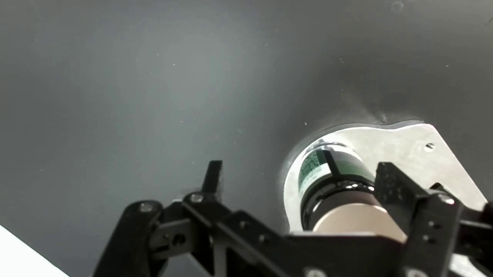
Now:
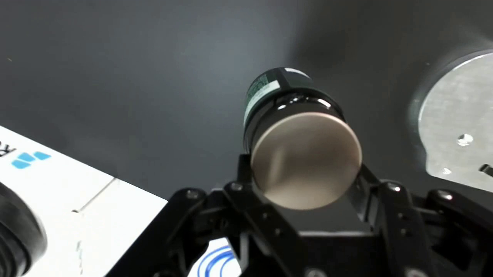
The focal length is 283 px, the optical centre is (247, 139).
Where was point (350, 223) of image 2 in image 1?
out of view
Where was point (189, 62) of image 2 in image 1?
[40, 51]
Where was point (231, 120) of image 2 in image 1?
[80, 135]
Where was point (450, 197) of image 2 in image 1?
on the gripper
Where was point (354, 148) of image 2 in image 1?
moved
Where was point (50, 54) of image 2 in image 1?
out of view
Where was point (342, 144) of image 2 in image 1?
moved
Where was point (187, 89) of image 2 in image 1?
[33, 83]
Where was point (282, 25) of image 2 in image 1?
[152, 37]
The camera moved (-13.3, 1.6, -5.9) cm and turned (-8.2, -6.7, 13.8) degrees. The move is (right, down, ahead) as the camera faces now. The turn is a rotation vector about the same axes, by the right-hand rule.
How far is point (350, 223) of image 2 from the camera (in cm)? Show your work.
Match in image 1: out of view, so can't triangulate
Estimated depth ≈ 45.7 cm
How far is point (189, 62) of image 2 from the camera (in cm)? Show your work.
Match in image 1: (40, 51)
Lens distortion: small
With the camera's turn undone = (40, 51) rotated by (8.2, 6.7, -13.8) degrees = (61, 61)
Shift in x = 61 - 189 = -128 px
Pixels from centre = 61 - 247 = -186 px
Depth = (focal length × move right - pixels from centre × move ahead) / shift = (283 × (-13.3) - (-186) × (-5.9)) / (-128) = (-3763.9 - 1097.4) / (-128) = -4861.3 / (-128) = 38.0 cm
